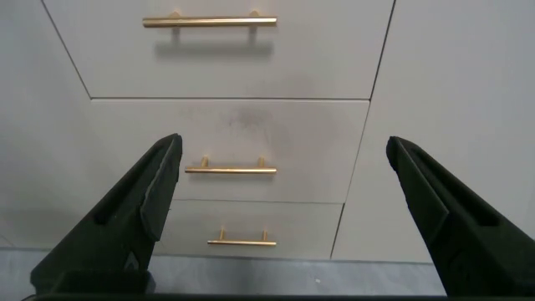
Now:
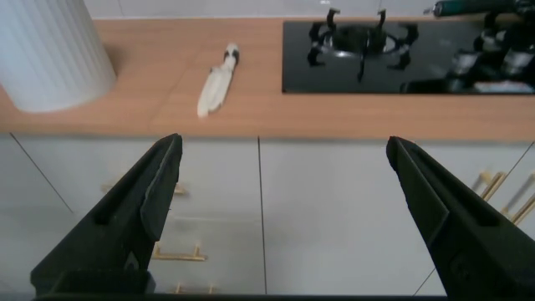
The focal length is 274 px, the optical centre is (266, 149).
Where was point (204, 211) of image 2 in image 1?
[268, 114]
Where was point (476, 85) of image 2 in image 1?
out of view
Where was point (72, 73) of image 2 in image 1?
out of view
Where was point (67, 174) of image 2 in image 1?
[74, 33]
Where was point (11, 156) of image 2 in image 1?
out of view
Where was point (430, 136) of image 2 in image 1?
out of view
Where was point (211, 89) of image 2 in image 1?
out of view
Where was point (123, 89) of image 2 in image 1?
out of view
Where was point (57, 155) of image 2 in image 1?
out of view
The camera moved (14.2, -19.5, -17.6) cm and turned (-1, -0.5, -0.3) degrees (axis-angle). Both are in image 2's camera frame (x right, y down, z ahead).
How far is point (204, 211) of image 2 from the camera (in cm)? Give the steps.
Same point in image 1: (268, 114)
Lens distortion: small
With the camera's turn undone = (268, 114) rotated by (1, 0.5, 0.3) degrees = (271, 109)
Shift in y = 109 - 211 = -102 px
Pixels from centre = 109 - 149 = -40 px
Depth = (focal length * move down - pixels from centre * move ahead) / shift = (274 * (-19.5) - (-40) * (-17.6)) / (-102) = (-5343 - 704) / (-102) = -6047 / (-102) = 59.3 cm
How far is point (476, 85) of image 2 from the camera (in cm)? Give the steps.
Same point in image 1: out of view, so can't triangulate
Depth by eye ~ 46.1 cm
